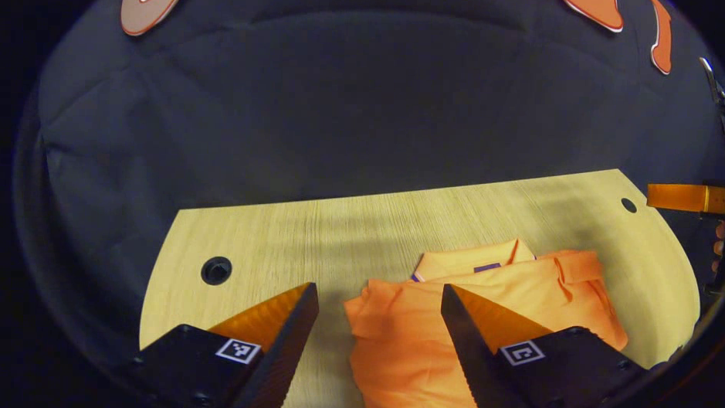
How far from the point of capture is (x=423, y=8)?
0.17 meters

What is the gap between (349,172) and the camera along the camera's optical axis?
376mm

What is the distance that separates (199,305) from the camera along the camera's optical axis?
0.27 meters

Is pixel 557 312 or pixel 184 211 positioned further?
pixel 184 211

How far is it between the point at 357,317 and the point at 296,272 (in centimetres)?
11.3

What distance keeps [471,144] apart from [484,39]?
0.18m

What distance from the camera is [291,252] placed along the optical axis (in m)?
0.35

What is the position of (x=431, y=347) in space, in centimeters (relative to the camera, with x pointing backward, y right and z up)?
(-22.3, 7.2, -18.2)

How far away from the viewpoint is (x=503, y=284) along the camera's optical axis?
272 mm

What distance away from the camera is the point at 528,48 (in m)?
0.20

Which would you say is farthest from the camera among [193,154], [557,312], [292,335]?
[193,154]

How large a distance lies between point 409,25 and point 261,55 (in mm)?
169

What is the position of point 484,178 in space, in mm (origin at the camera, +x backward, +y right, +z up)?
(-411, 223, 52)

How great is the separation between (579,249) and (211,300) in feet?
1.94

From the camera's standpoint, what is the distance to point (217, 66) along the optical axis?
0.22 m

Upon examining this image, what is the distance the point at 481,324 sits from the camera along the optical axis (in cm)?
9.6

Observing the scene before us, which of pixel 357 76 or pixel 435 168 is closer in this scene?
pixel 357 76

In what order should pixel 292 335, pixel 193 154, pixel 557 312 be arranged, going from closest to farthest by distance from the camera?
1. pixel 292 335
2. pixel 557 312
3. pixel 193 154

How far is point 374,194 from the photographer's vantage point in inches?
16.98

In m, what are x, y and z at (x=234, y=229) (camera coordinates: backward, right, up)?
(-0.390, -0.225, -0.054)

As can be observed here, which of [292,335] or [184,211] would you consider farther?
[184,211]

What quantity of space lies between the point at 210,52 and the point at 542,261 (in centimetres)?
55.6

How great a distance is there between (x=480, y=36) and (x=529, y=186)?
36.9cm
